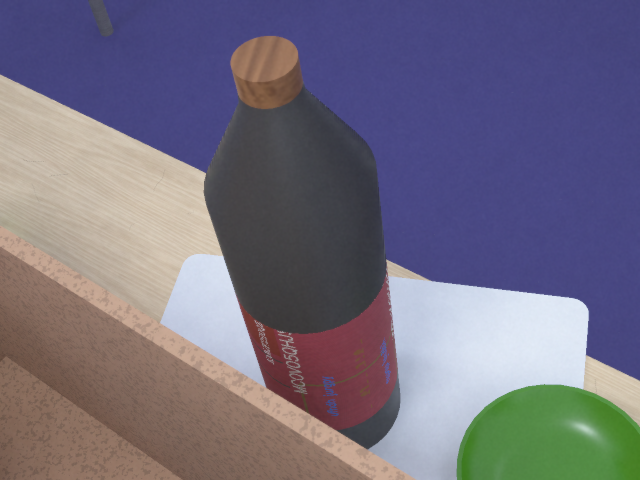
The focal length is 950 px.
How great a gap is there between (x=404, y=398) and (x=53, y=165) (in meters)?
0.387

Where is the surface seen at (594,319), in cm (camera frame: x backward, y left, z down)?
(-143.0, -41.4, 12.0)

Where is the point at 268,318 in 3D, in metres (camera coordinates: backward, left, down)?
(-0.507, 0.028, 0.042)

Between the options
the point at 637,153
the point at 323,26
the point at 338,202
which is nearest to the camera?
the point at 338,202

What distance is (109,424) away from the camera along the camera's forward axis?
65.0 centimetres

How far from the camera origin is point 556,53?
1.794 m

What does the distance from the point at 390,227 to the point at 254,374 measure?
3.047ft

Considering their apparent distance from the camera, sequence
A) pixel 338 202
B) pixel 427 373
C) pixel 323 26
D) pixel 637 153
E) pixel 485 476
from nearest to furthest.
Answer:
1. pixel 338 202
2. pixel 485 476
3. pixel 427 373
4. pixel 637 153
5. pixel 323 26

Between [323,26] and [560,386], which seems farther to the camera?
[323,26]

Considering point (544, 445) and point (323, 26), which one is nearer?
point (544, 445)

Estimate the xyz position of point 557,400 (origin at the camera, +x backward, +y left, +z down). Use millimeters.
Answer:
(-621, -156, 105)

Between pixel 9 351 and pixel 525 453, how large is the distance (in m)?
0.370

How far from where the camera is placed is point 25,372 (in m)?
0.698

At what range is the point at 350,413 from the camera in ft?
1.923

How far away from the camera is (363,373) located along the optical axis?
559mm

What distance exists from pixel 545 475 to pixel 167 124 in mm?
1325

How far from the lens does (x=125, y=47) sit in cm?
195.5

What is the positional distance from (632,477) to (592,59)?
1.317m

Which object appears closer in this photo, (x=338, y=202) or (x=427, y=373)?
(x=338, y=202)

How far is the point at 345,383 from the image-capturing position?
0.557 metres

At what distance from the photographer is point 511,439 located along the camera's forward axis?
2.030 feet

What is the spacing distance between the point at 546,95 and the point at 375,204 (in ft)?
4.388

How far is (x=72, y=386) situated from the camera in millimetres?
635
